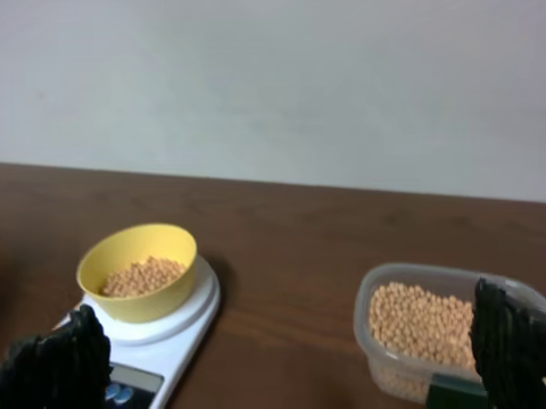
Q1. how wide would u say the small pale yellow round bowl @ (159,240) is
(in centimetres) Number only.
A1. 11.7

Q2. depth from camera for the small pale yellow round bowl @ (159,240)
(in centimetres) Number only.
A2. 42.2

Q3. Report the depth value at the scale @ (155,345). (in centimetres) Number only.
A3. 35.1

